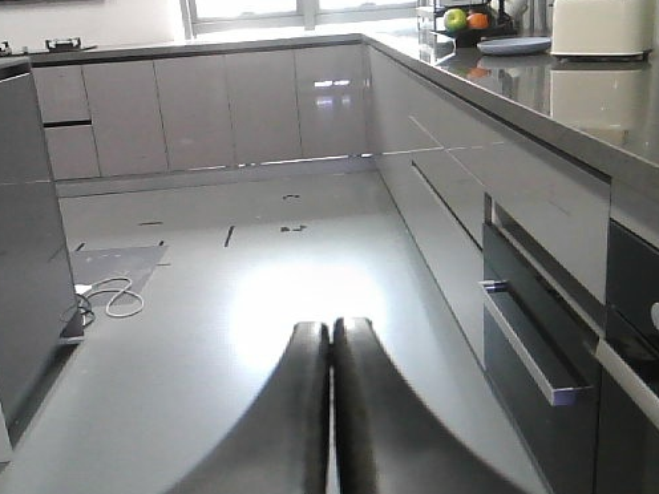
Along the camera's viewing axis, the cream toaster @ (601,20) is 4.9 ft out.
Measured in 3D, the distance from the cream toaster @ (601,20) to the spot at pixel (431,124) is 1.8 ft.
From the camera's viewpoint, the farther of the spot at pixel (463,360) and the spot at pixel (323,333) is the spot at pixel (463,360).
From where the picture was taken, the spot at pixel (431,124) is about 6.3 ft away.
Measured from the camera, the spot at pixel (186,154) is 12.6 ft away.
The spot at pixel (343,52) sits 12.1 ft from the camera.
